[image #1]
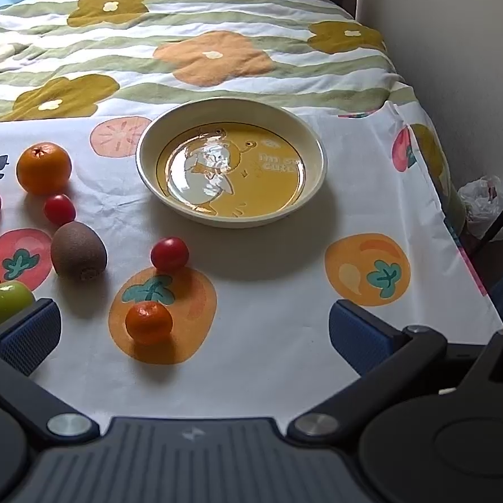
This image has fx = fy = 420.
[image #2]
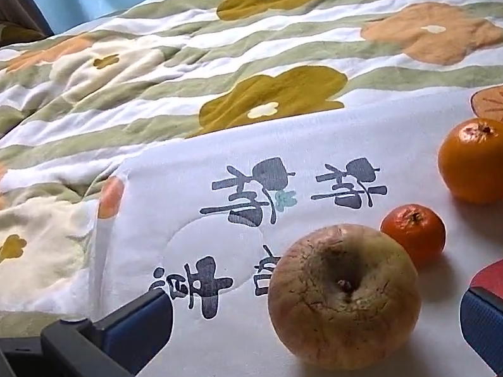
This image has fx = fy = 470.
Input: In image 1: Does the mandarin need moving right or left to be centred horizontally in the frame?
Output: Right
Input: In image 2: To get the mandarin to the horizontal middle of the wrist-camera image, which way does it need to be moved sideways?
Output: Left
